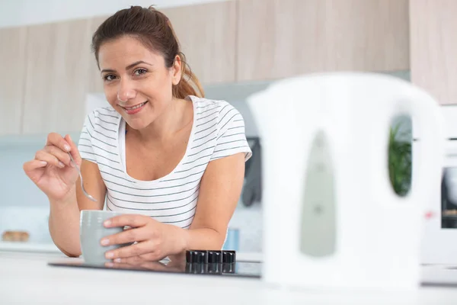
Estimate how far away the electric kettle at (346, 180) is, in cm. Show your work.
Endpoints: (346, 72), (346, 286)
Actual size ≈ 18.1 cm
Size in pixels = 286 − 72 = 214 px
Focal length ≈ 540 px
Depth = focal length × actual size / size in pixels = 540 × 18.1 / 214 = 45.7 cm
